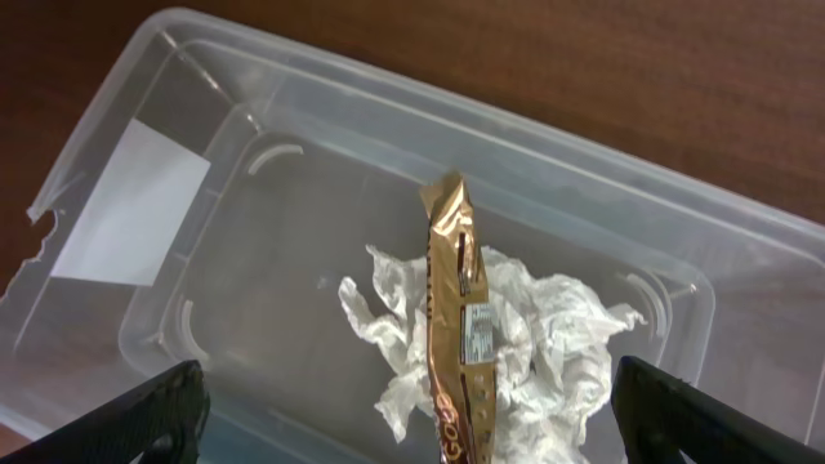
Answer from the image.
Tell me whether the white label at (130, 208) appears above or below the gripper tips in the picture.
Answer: Above.
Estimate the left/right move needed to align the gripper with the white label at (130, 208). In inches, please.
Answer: 5.8 in to the left.
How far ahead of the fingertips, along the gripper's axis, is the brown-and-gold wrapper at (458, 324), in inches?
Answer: 3.9 in.
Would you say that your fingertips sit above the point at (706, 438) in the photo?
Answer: Yep.
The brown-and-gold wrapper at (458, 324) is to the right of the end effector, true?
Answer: Yep.
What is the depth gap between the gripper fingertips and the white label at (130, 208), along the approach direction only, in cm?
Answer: 12.8 cm.
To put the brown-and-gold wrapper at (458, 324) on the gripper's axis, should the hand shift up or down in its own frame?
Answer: Down.
